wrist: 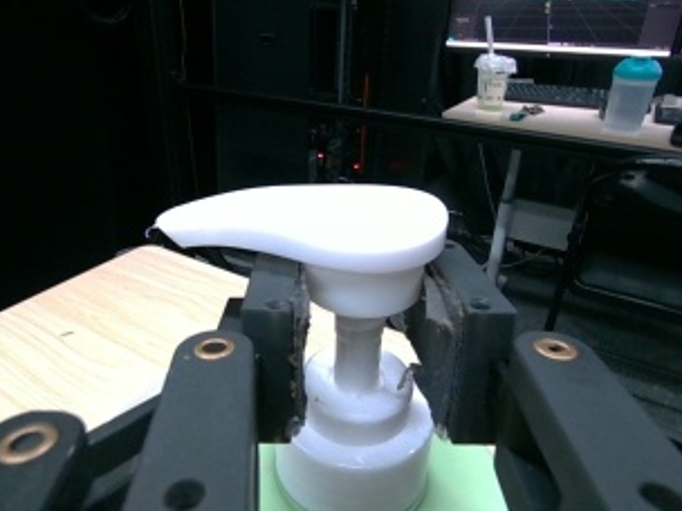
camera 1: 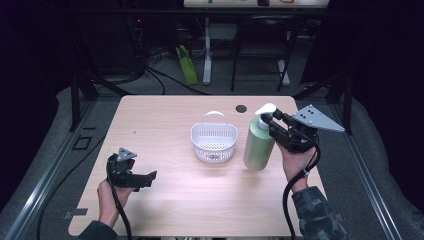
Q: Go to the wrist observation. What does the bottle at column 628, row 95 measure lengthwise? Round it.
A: 14 cm.
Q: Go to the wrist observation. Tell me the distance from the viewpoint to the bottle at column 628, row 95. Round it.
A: 104 cm.
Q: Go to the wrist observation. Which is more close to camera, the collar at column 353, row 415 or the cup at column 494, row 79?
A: The collar.
